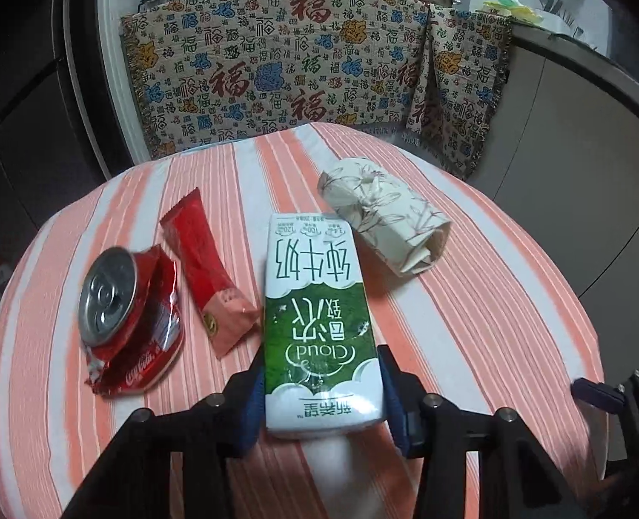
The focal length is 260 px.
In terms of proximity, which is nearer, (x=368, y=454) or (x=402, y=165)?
(x=368, y=454)

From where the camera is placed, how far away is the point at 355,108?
0.825 metres

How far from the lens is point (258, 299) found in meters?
0.160

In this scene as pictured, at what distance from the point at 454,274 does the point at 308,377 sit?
13.8cm

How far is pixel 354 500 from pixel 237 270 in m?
0.158

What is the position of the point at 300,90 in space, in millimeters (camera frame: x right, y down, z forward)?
(-64, -555, 722)

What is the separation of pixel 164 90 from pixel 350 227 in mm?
835

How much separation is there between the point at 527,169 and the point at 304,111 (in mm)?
730

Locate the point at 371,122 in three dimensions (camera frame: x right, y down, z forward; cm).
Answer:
(19.4, -53.0, 89.1)

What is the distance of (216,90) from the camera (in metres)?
0.643

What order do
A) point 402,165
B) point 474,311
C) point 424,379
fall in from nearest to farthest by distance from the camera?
point 424,379, point 474,311, point 402,165

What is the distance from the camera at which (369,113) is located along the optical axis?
85.5 cm

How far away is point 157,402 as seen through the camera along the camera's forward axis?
0.111 meters

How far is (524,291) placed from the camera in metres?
0.160

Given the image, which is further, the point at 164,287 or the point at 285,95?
the point at 285,95

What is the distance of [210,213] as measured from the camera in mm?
216

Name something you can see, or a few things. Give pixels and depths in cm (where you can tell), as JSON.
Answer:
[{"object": "crushed red cola can", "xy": [128, 318], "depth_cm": 9.7}, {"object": "red sachet", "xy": [209, 271], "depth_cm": 14.3}, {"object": "folded floral paper wrapper", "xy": [383, 216], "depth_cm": 13.6}, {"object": "grey cabinet", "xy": [583, 127]}, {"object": "striped table", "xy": [498, 310], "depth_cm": 15.3}, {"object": "patterned cloth", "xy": [311, 67], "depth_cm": 66.8}]

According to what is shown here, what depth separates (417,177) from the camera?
0.833 ft
